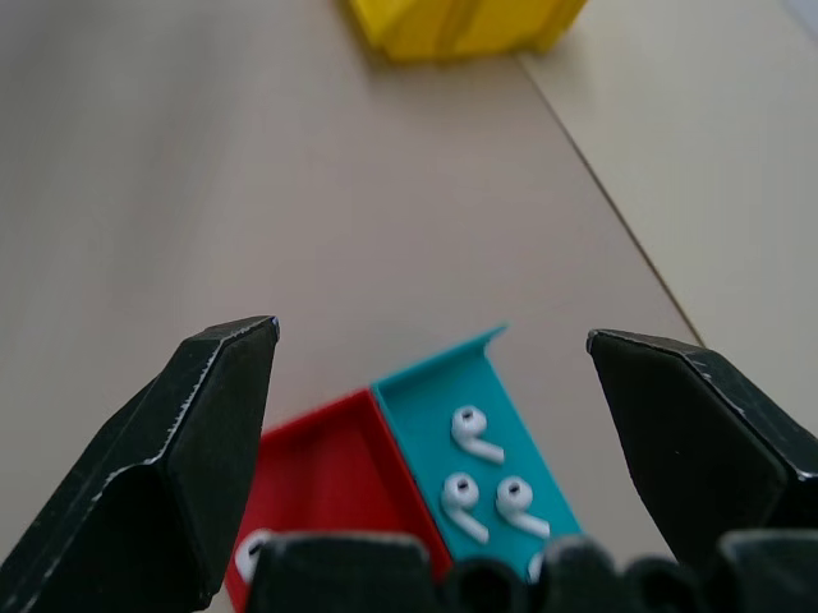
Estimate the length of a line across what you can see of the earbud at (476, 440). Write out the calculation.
Actual size ≈ 2.4 cm
Endpoints: (459, 408), (487, 460)
Size in pixels = √((487 - 459)² + (460 - 408)²) = 59 px
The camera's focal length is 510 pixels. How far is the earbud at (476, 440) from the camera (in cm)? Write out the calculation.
Distance = focal length × actual size / size in pixels = 510 × 2.4 / 59 = 20.7 cm
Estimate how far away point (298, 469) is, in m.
0.186
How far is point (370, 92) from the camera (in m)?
0.287
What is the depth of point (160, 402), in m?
0.064
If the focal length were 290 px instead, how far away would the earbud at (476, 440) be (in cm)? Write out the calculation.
Distance = focal length × actual size / size in pixels = 290 × 2.4 / 59 = 11.8 cm
